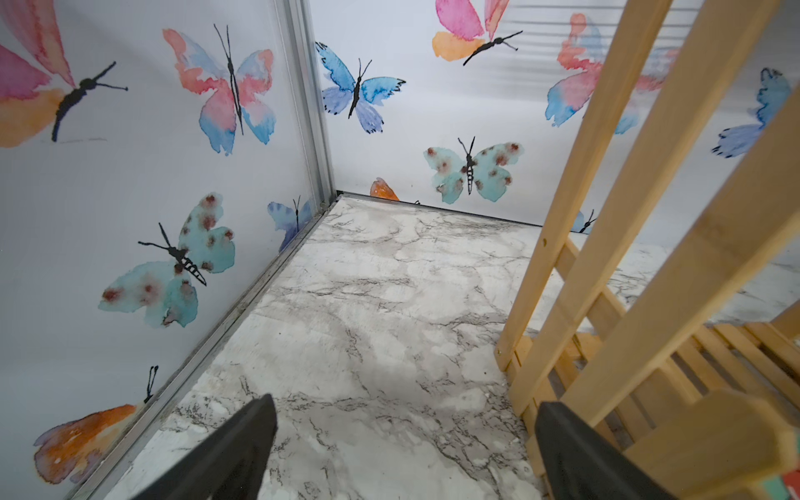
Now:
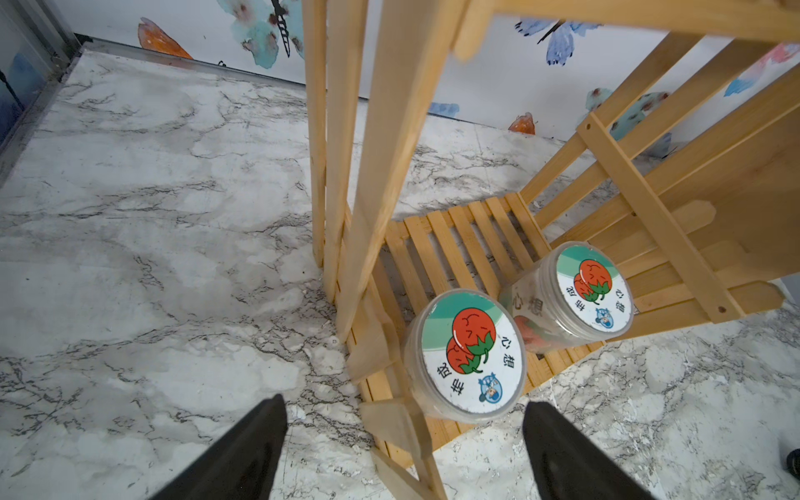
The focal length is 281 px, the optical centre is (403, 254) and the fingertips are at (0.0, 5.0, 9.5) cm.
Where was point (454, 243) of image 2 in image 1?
[683, 377]
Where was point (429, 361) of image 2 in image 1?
out of view
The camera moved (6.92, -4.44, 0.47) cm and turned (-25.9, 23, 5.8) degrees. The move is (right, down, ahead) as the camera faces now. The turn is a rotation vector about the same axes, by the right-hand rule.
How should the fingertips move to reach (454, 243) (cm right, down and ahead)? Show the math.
In image 1: (683, 377)
Lens distortion: small
Corrected for the turn = (683, 377) rotated by (25.9, -23, -5.8) degrees = (509, 214)
Shift in x = 509 − 454 = 55 px
Pixels from centre = 509 − 403 = 106 px
Depth = (focal length × move right − pixels from centre × move ahead) / shift = (281 × 6.92 − 106 × 0.47) / 55 = (1944.52 − 49.82) / 55 = 1894.7 / 55 = 34.4 cm
Right of the camera ≈ 6.2 cm
Down from the camera ≈ -1.2 cm
Offset = (right, down, depth) − fingertips = (6.2, -1.2, 34.4) − (0.0, 5.0, 9.5) = (6.2, -6.2, 24.9) cm
If I closed now, would that point be between the fingertips? no
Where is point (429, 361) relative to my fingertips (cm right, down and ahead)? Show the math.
In image 1: out of view, so can't triangulate
Depth by eye ≈ 16.6 cm
Right of the camera ≈ 1.5 cm
Down from the camera ≈ 5.9 cm
Offset = (right, down, depth) − fingertips = (1.5, 5.9, 16.6) − (0.0, 5.0, 9.5) = (1.5, 0.9, 7.1) cm
If I closed now, would that point be between the fingertips? no
